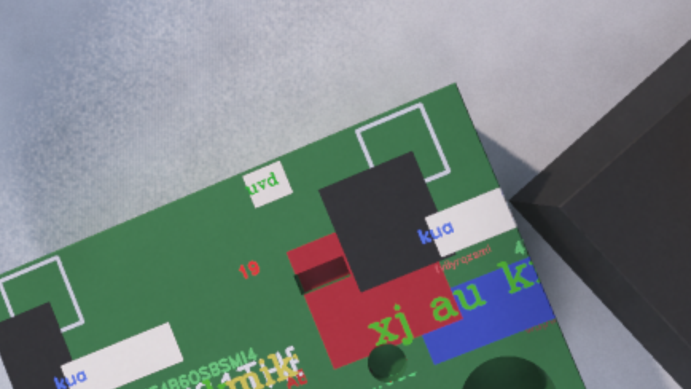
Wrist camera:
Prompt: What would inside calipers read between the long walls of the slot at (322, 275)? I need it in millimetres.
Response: approx. 6 millimetres

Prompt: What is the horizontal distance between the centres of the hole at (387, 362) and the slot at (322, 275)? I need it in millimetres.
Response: approx. 29 millimetres

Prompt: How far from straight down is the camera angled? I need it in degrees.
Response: approx. 1°

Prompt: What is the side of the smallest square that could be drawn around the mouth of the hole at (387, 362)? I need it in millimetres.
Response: approx. 11 millimetres

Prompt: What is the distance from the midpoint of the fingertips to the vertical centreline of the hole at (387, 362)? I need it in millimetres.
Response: approx. 26 millimetres

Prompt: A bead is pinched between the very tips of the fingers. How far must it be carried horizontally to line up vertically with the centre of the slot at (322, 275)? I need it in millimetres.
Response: approx. 40 millimetres

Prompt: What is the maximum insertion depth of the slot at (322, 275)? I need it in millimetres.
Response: approx. 4 millimetres

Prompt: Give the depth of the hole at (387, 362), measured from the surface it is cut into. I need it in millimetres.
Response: approx. 4 millimetres

